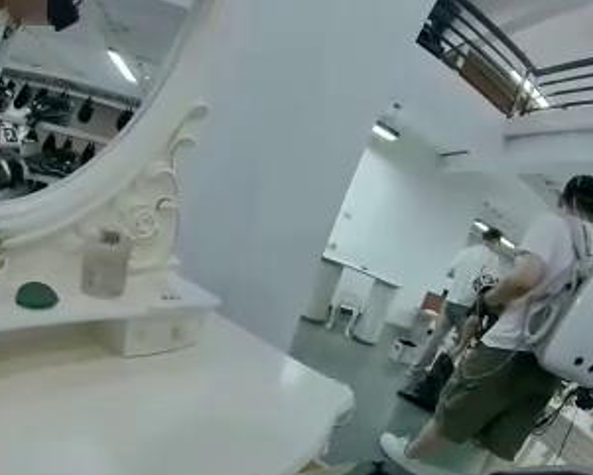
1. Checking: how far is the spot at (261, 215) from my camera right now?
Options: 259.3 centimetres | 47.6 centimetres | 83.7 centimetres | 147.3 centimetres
83.7 centimetres
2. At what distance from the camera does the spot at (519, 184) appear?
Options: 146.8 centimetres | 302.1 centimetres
302.1 centimetres
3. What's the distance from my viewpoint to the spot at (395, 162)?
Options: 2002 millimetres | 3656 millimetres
3656 millimetres
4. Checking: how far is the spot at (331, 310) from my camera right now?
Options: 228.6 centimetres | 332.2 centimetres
332.2 centimetres
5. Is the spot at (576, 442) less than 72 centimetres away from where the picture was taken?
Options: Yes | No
No
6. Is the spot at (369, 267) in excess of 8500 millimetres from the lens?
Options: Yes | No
No
